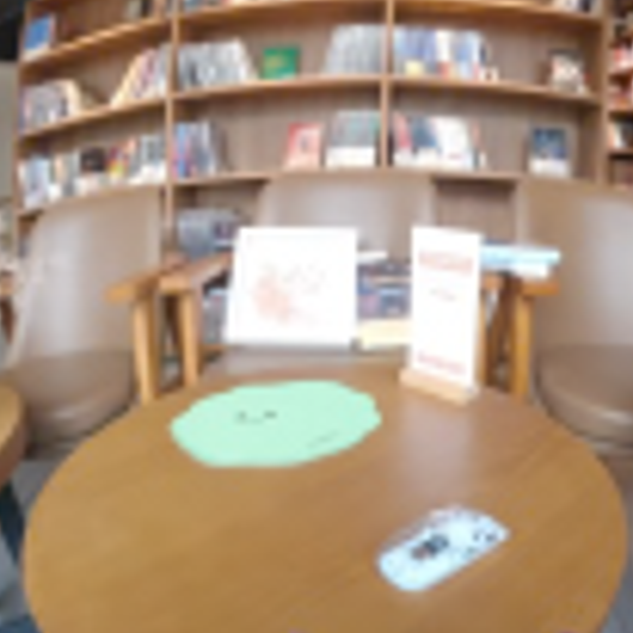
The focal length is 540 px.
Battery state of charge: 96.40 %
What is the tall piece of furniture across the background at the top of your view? It's a wooden bookcase.
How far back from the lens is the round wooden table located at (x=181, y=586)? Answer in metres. Approximately 0.38m.
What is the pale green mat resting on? The pale green mat is on the wooden table.
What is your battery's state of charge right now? 96.40 %
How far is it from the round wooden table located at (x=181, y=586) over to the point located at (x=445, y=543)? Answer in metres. About 0.22m.
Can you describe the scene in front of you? I'm looking at a round wooden table with a pale green mat, a small whitish-blue item and an upright white sign on it. Brown chairs stand around it. Behind them are tall wooden shelves filled with books.
